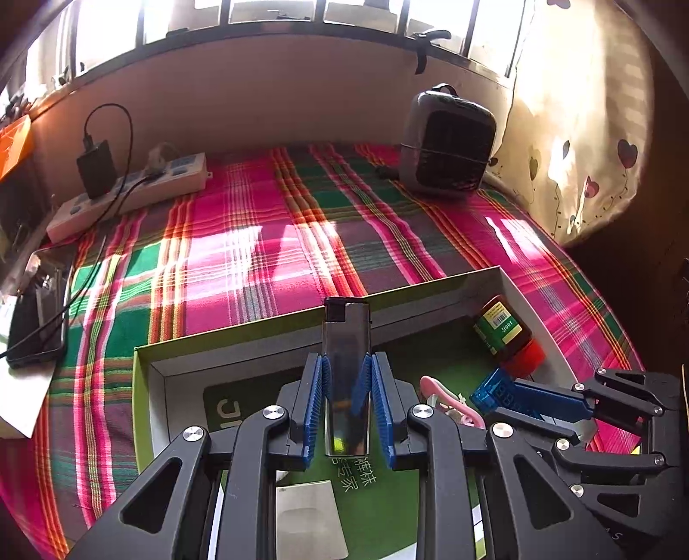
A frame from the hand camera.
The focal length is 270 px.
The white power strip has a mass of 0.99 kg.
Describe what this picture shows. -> A robot gripper holds a shiny lighter over an open box of small items on a bright plaid cloth near a sunlit window.
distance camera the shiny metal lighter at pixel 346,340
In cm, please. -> 12.4 centimetres
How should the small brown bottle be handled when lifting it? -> Grip gently, keep cap closed
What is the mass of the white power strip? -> 0.99 kg
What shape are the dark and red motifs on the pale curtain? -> The motifs on the curtain are heart-shaped.
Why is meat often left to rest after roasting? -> Resting lets the meat hold on to more of its juices when it is cut.
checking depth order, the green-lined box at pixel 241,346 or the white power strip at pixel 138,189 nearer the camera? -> the green-lined box
